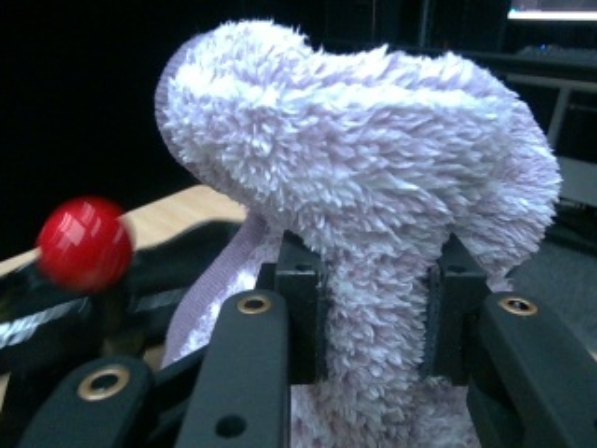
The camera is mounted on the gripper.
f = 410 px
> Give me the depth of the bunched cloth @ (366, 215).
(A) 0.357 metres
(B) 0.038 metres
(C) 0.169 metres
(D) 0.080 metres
(D) 0.080 metres
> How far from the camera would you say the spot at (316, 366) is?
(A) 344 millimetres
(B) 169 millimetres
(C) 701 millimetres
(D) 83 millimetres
(D) 83 millimetres
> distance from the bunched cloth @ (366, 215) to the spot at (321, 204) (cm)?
0.9 centimetres.
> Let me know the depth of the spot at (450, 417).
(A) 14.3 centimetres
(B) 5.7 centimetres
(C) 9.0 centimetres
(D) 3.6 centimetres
(C) 9.0 centimetres
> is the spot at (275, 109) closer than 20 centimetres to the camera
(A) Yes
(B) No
(A) Yes
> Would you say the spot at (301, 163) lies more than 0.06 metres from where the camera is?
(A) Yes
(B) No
(A) Yes
